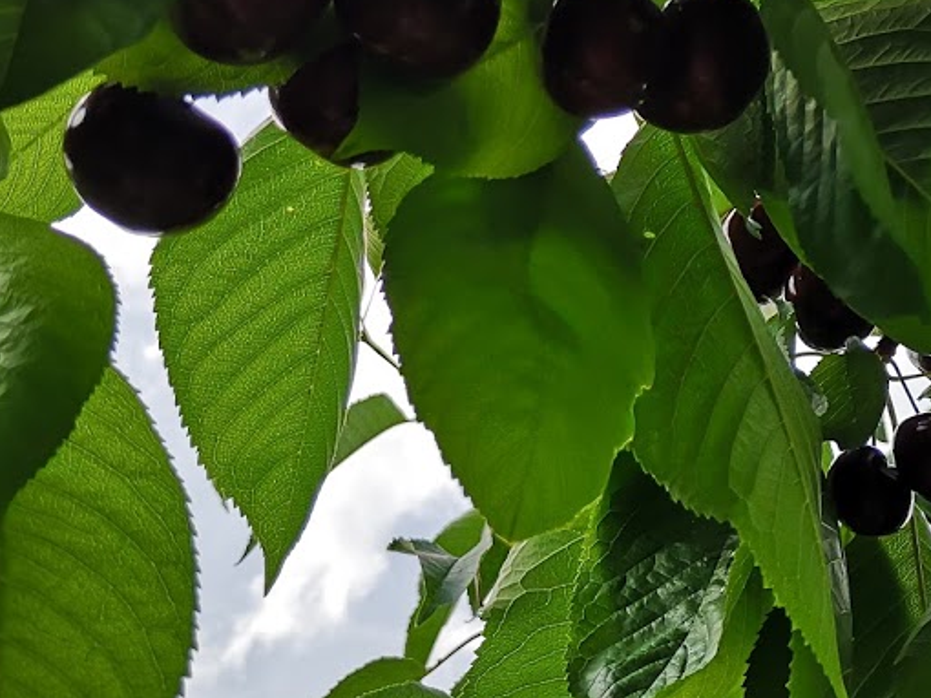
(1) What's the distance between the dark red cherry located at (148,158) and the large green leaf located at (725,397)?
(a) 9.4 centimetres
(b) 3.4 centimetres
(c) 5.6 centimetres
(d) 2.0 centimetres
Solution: (a)
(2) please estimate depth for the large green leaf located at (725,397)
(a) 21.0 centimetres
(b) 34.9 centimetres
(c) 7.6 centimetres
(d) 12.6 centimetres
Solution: (b)
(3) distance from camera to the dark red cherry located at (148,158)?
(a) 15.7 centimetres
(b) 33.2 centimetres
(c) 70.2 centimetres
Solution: (b)
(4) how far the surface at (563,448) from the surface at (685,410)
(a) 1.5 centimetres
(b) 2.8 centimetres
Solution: (b)
